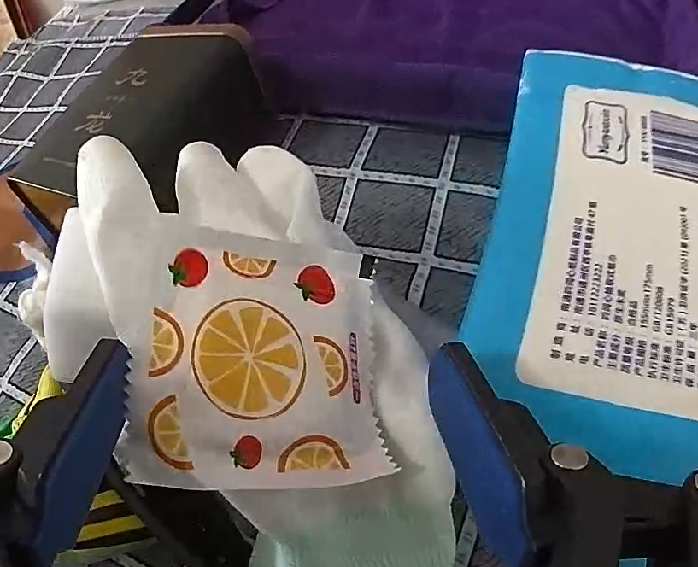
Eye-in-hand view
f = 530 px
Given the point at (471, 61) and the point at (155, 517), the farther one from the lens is the point at (471, 61).
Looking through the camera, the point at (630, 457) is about 111 millimeters away.
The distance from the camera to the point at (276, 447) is 115 millimeters.
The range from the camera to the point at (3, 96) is 370 millimeters.
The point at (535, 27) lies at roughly 278 millimeters from the camera.
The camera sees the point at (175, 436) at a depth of 109 millimeters.
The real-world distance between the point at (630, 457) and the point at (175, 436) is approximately 107 millimeters.
